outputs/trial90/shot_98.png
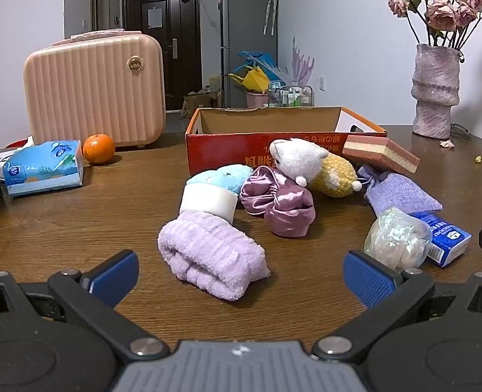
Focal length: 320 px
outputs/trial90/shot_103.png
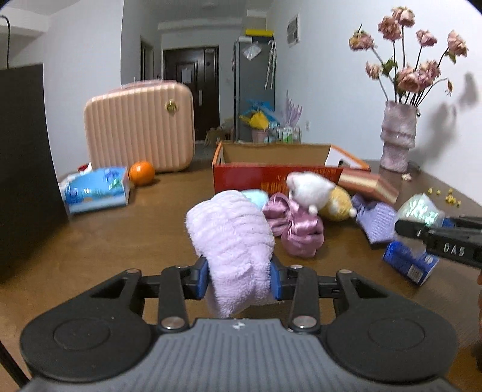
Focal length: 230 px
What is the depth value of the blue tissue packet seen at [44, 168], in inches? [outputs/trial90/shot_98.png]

roughly 17.3 in

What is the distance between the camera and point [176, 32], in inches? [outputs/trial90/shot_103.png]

roughly 141.8 in

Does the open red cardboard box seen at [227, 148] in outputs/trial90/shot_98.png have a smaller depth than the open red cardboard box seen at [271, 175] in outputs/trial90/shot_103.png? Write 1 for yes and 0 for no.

0

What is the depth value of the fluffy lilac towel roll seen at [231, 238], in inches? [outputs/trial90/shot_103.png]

roughly 5.4 in

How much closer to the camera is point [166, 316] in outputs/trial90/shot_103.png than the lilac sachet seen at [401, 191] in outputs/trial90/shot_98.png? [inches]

11.9 in

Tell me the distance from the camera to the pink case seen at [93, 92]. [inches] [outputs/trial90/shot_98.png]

roughly 22.7 in

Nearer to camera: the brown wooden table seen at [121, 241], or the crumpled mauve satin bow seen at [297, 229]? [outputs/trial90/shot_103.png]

the crumpled mauve satin bow

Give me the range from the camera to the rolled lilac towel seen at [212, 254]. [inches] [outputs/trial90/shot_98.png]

roughly 10.4 in

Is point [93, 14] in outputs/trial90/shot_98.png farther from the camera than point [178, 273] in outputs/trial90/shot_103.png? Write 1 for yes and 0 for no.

1

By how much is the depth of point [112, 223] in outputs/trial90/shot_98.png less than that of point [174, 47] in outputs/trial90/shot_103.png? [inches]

133.4 in

